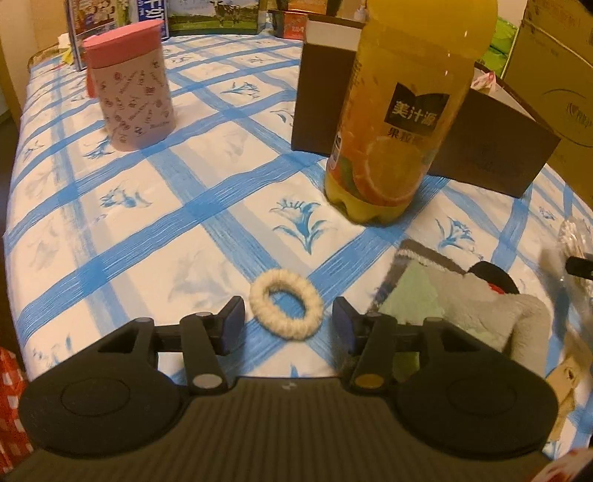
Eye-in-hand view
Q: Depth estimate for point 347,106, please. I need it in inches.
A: around 7.4 inches
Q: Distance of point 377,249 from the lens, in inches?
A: around 8.7 inches
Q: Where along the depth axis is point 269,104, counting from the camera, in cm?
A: around 34.4 centimetres
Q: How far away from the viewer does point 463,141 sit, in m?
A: around 0.245 metres
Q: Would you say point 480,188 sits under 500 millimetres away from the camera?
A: yes
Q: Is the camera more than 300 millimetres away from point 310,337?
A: no
